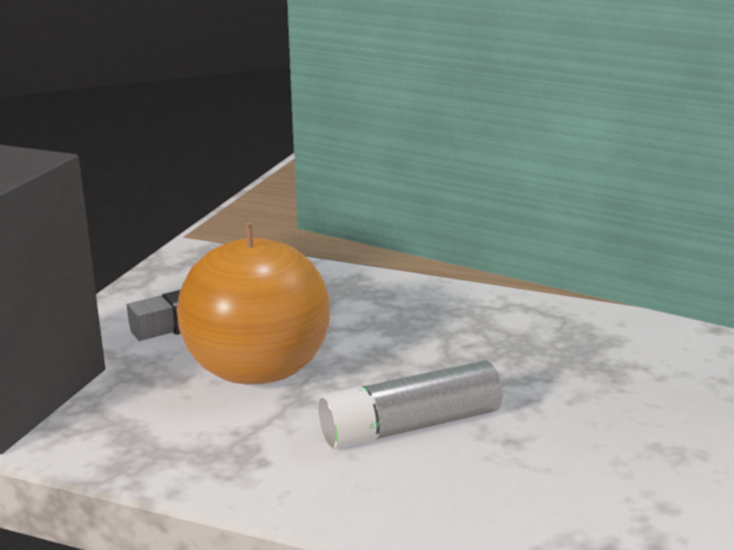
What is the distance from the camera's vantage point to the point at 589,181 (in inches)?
20.39

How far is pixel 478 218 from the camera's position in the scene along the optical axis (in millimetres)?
558

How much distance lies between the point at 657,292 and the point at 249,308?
0.20 m

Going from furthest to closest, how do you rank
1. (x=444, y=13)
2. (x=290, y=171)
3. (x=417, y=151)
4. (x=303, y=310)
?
(x=290, y=171) → (x=417, y=151) → (x=444, y=13) → (x=303, y=310)

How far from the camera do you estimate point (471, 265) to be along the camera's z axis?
0.57 metres

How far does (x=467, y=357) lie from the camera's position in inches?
19.16

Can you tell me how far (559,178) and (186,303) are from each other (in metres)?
0.19

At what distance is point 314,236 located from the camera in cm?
61.4

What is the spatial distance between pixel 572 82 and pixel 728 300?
0.12 m

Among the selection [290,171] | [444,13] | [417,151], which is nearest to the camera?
[444,13]

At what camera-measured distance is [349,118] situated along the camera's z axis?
1.894 feet

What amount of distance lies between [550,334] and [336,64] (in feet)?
0.59

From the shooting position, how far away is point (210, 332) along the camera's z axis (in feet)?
1.44

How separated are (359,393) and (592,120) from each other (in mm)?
180

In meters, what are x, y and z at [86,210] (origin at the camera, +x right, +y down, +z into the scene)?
(-0.721, -0.166, 2.842)

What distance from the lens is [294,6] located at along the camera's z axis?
57.0 centimetres

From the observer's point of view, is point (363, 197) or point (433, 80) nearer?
point (433, 80)

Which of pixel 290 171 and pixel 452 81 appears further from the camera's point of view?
pixel 290 171

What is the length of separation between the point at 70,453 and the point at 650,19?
0.983 ft

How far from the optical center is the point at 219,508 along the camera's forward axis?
0.39m

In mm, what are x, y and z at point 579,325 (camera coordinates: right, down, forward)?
(98, 24, 512)

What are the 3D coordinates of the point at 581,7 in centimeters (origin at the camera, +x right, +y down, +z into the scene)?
(9.5, -11.8, 48.9)

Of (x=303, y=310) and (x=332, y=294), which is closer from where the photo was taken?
(x=303, y=310)
